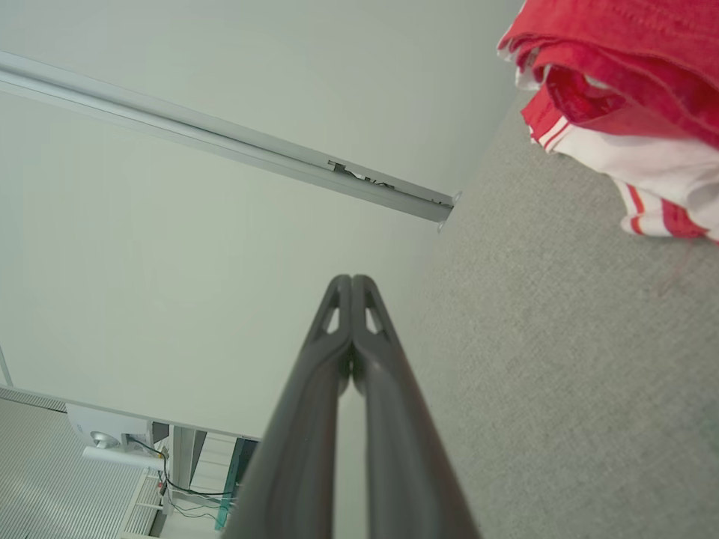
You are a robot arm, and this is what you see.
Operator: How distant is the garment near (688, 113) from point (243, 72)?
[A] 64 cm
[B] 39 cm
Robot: A
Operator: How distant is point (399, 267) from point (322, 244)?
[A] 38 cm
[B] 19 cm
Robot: B
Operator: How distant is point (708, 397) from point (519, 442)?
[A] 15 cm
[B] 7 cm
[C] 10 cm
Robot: C
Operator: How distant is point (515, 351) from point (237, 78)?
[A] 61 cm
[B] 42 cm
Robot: A
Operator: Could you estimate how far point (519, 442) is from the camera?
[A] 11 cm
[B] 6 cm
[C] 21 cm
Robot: C
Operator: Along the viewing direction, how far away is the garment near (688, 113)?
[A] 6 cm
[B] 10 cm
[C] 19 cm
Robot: B
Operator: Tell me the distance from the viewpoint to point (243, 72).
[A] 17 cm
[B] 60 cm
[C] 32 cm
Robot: B
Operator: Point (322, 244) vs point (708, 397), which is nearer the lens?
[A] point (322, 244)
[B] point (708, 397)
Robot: B
